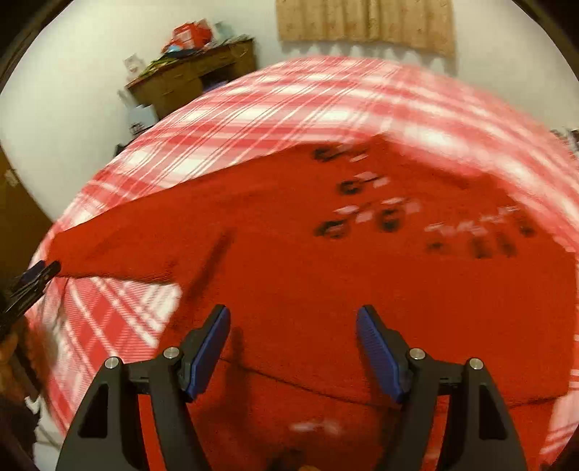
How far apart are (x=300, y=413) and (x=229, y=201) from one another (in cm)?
20.0

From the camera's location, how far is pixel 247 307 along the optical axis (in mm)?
153

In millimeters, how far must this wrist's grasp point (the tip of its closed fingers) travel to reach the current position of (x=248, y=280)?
51

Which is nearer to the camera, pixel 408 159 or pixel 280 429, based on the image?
pixel 280 429

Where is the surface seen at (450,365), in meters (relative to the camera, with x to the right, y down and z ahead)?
(0.064, 0.046, 0.063)

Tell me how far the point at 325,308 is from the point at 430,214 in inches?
5.29

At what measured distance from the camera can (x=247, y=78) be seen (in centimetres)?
64.2

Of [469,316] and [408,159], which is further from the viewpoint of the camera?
[408,159]

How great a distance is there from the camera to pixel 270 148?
28.3cm

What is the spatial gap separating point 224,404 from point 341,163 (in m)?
0.242

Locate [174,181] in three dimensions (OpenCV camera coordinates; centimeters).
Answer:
(-17.0, -10.1, 28.2)

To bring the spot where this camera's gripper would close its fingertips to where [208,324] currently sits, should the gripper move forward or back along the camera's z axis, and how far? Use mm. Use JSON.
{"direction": "back", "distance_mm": 35}

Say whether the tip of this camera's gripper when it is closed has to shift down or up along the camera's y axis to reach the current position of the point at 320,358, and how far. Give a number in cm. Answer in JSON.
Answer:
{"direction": "down", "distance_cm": 3.0}

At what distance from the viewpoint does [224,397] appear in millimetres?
118

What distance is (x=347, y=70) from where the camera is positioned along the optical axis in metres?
0.556

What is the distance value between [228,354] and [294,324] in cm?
5.0

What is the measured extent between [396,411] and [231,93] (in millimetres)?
705

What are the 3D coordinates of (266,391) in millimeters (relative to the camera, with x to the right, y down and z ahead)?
(-15, 87, 119)

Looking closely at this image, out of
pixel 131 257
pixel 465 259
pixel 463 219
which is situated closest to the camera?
pixel 465 259

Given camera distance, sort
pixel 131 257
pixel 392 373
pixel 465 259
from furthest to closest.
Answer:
pixel 131 257, pixel 465 259, pixel 392 373

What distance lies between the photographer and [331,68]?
0.602 metres

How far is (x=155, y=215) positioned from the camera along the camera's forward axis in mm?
237

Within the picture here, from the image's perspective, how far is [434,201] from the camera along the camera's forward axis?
0.186 metres

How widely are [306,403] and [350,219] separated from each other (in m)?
0.146

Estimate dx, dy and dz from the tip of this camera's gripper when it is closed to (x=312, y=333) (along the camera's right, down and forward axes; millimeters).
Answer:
(12, 17, 7)

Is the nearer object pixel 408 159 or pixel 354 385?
pixel 354 385

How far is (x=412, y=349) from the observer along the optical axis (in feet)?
0.235
